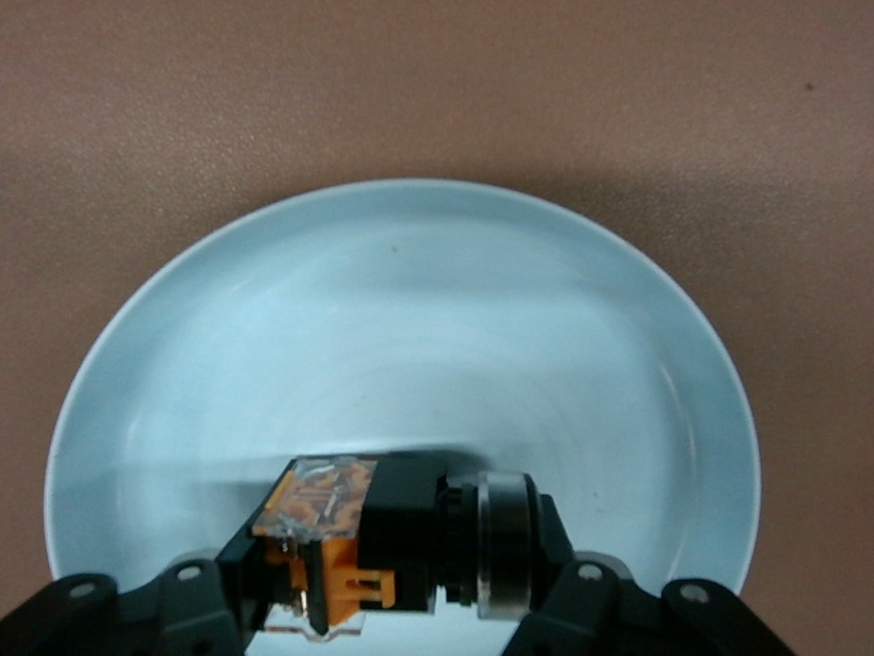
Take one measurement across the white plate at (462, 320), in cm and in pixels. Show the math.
True span ≈ 16.3 cm
Edges: (75, 383), (741, 387)
Apparent span = √((741 - 75)² + (387 - 383)²) = 666 px
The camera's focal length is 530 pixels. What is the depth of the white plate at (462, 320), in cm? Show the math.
Depth = focal length × true span / apparent span = 530 × 16.3 / 666 = 13.0 cm
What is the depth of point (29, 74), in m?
0.123
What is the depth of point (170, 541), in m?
0.147
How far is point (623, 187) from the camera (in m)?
0.141
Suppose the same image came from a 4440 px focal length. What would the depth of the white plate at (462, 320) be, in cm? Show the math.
Depth = focal length × true span / apparent span = 4440 × 16.3 / 666 = 108.7 cm
